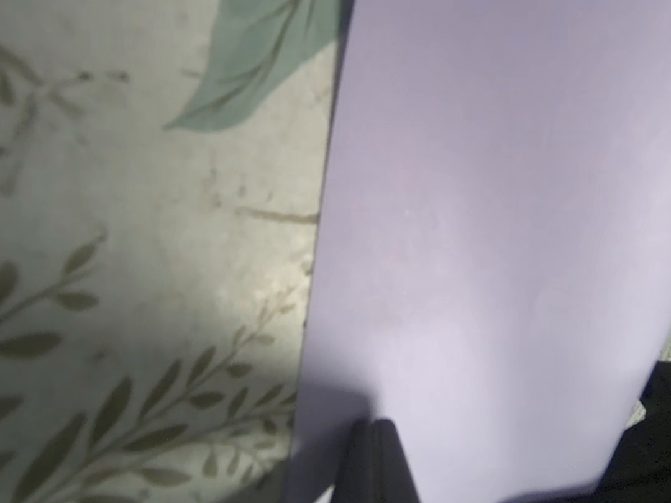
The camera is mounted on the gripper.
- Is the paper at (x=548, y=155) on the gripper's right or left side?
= right
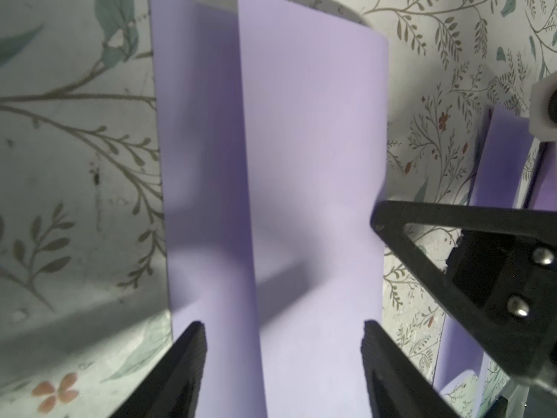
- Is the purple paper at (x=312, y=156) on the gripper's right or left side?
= right
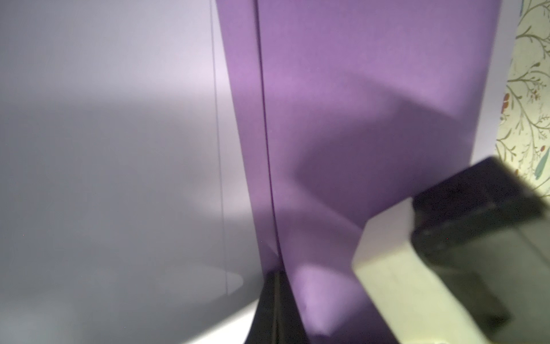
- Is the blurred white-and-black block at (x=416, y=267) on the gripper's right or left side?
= right
